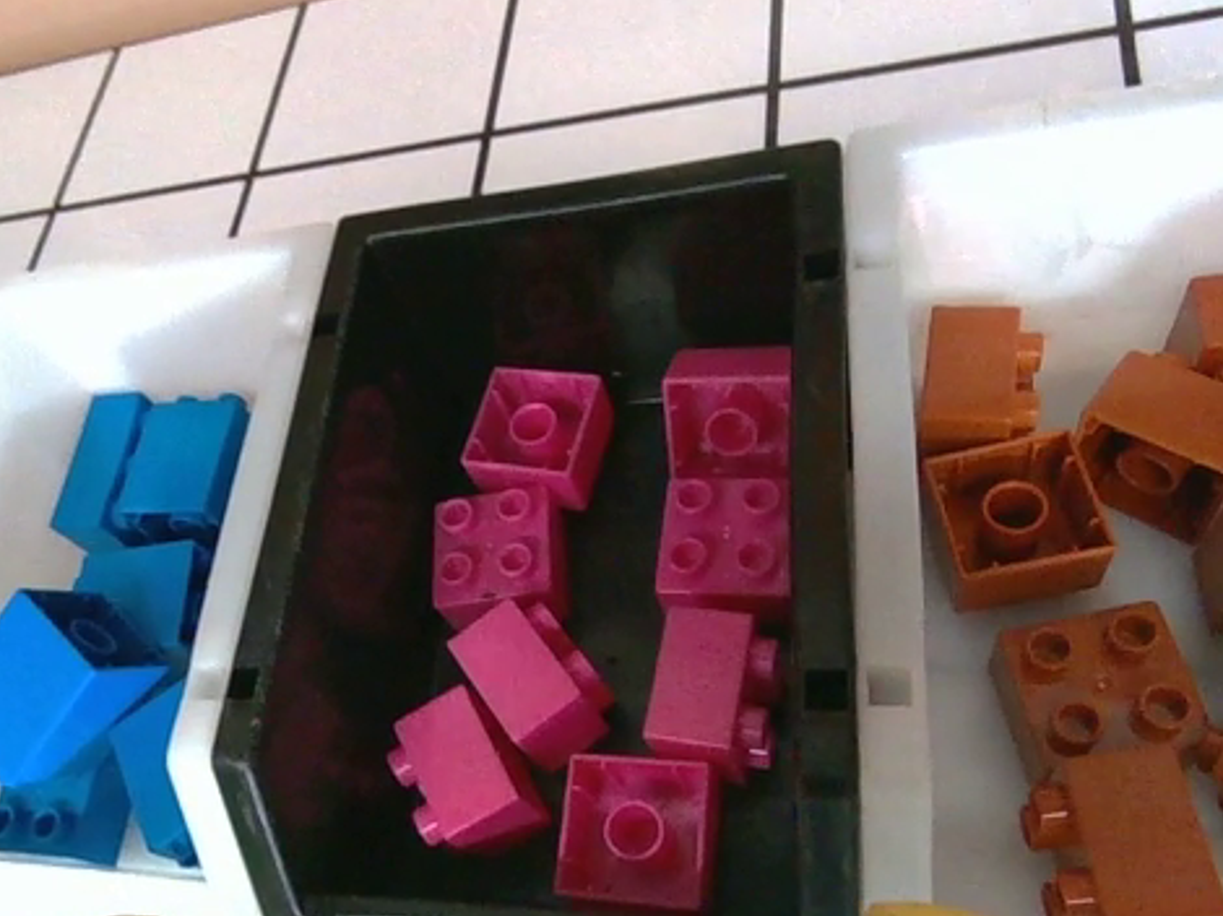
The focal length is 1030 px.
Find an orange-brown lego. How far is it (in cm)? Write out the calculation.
Position in the image: (1023, 532)
Edges: (1003, 442), (1036, 598)
Size in the image = √((1036 - 1003)² + (598 - 442)²) = 159 px
Real size ≈ 3.6 cm
Distance from the camera = focal length × real size / size in the image = 1030 × 3.6 / 159 = 23.3 cm
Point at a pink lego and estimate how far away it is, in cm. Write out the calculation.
Position in the image: (641, 818)
Edges: (562, 822), (717, 840)
Size in the image = √((717 - 562)² + (840 - 822)²) = 156 px
Real size ≈ 3.4 cm
Distance from the camera = focal length × real size / size in the image = 1030 × 3.4 / 156 = 22.4 cm
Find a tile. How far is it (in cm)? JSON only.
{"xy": [641, 29], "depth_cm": 36.4}
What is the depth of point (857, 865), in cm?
16.7
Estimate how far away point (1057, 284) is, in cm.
22.9
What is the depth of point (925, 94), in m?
0.31
